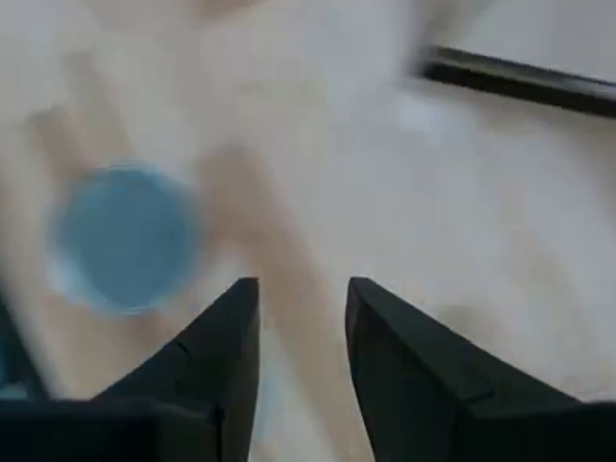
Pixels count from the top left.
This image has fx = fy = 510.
- For this image, determine the depth of the spot at (546, 129).
[A] 18.0 in [B] 25.3 in [C] 12.8 in [D] 9.1 in
- C
- how far away is the spot at (235, 218) from the camera in this shot
[A] 25.2 in [B] 12.6 in
- B
- How much more depth does the spot at (215, 280) have than the spot at (455, 24)?
[A] 1.7 in [B] 0.9 in [C] 0.4 in [D] 3.2 in
- A
- Straight-line distance, the spot at (549, 111) to the spot at (551, 136) (inches)?
- 0.6 in.
- How far apart, point to point, are the spot at (235, 218) and the spot at (455, 24)?
[A] 3.4 in [B] 6.6 in
- B
- If I drew a straight line from the spot at (215, 280) to the spot at (546, 129), how long would it be?
[A] 8.9 in [B] 17.3 in
- A
- What depth would a depth sensor at the camera report for the spot at (546, 145)?
[A] 5.9 in [B] 12.8 in
- B
- Give me the range from the camera to the spot at (551, 136).
[A] 12.8 in [B] 8.1 in
- A
